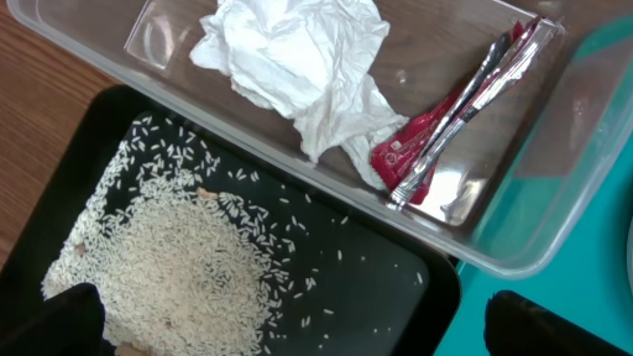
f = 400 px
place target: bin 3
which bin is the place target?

the place target is bin 3.

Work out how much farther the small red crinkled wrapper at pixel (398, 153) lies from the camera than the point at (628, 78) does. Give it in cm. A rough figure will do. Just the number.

8

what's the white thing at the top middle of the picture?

it's a crumpled white tissue.

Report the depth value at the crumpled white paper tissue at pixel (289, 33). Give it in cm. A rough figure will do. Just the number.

26

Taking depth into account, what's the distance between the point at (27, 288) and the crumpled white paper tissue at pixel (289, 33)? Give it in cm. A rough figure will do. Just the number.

27

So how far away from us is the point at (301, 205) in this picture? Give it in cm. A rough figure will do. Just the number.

29

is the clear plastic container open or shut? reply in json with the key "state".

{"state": "open"}

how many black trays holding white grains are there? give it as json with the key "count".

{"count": 1}

